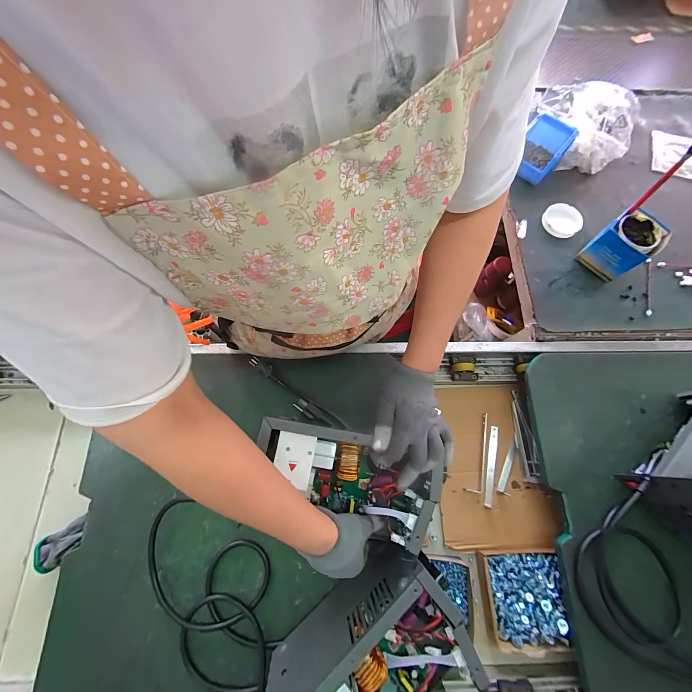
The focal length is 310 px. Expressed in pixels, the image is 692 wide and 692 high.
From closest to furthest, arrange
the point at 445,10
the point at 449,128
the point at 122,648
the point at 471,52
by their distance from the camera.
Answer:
the point at 445,10 < the point at 471,52 < the point at 449,128 < the point at 122,648

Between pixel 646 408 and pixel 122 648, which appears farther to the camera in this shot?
pixel 646 408

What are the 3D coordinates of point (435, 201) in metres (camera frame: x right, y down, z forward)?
(0.071, -0.115, 0.248)

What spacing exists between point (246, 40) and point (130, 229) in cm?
11.3

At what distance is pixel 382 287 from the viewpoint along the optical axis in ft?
0.979

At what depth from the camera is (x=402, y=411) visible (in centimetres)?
39.8

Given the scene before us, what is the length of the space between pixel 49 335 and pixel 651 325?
3.158 feet

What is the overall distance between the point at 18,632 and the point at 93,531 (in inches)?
9.46

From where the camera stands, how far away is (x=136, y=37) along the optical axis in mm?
121

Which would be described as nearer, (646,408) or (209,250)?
(209,250)

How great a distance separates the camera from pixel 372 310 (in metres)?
0.319

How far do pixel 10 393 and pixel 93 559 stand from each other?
1.425 ft

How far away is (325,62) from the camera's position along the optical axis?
0.518 feet

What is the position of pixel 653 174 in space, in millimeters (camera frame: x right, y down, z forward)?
(774, -433, 778)

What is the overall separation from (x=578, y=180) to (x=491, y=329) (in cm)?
45.2

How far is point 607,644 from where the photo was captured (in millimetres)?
492

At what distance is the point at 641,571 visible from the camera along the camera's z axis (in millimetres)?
527

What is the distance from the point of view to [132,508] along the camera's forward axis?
1.742 ft

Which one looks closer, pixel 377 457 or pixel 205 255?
pixel 205 255

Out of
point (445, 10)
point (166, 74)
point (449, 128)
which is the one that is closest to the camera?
point (166, 74)

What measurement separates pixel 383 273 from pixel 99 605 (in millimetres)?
658

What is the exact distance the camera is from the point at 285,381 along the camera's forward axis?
0.590m

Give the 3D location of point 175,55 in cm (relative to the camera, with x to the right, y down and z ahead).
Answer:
(-7.1, -12.1, 12.8)
